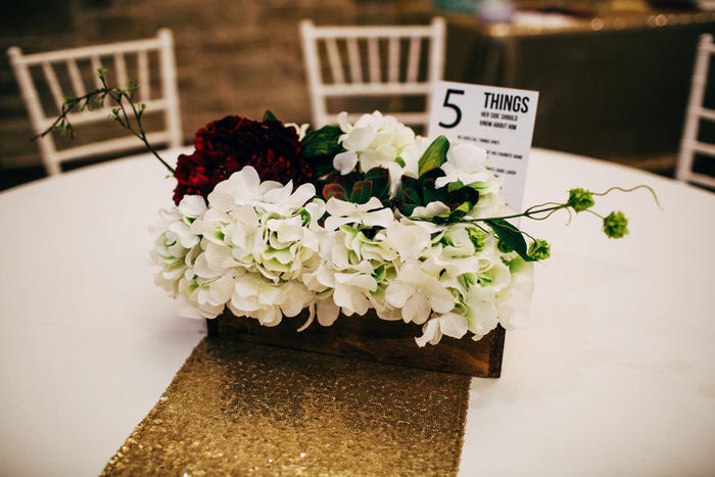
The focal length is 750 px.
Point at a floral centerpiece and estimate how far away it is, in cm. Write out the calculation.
Position in the image: (341, 227)
Endpoints: (55, 125), (623, 235)
Size in the image = √((623 - 55)² + (235 - 125)²) = 579 px
Actual size ≈ 59.6 cm
Depth = focal length × actual size / size in the image = 750 × 59.6 / 579 = 77.2 cm
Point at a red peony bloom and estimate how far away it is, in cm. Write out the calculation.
Position in the image: (239, 153)
Endpoints: (177, 165), (300, 145)
Size in the image = √((300 - 177)² + (165 - 145)²) = 125 px
Actual size ≈ 13.8 cm
Depth = focal length × actual size / size in the image = 750 × 13.8 / 125 = 82.8 cm
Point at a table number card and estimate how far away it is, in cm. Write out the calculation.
Position in the image: (489, 127)
Endpoints: (444, 81), (526, 165)
Size in the image = √((526 - 444)² + (165 - 81)²) = 117 px
Actual size ≈ 14.6 cm
Depth = focal length × actual size / size in the image = 750 × 14.6 / 117 = 93.6 cm
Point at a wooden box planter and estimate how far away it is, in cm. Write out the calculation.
Position in the image: (370, 342)
Endpoints: (206, 322), (501, 356)
Size in the image = √((501 - 206)² + (356 - 322)²) = 297 px
Actual size ≈ 32.9 cm
Depth = focal length × actual size / size in the image = 750 × 32.9 / 297 = 83.1 cm
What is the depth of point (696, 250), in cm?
106.2
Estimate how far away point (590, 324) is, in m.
0.91
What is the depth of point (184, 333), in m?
0.90
